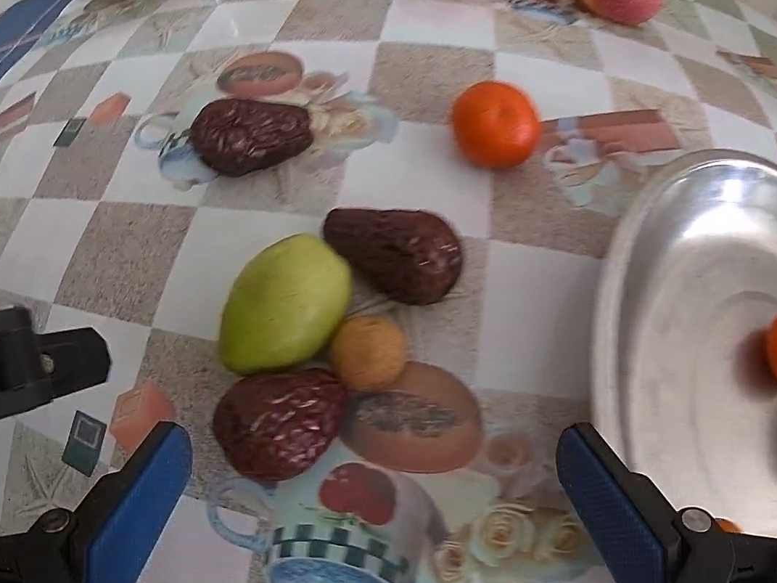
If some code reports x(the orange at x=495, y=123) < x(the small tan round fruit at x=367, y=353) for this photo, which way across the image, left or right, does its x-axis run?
Left
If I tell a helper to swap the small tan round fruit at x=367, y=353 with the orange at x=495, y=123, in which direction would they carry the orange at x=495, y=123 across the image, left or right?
Left
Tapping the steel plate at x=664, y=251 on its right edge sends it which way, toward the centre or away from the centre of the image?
Toward the centre
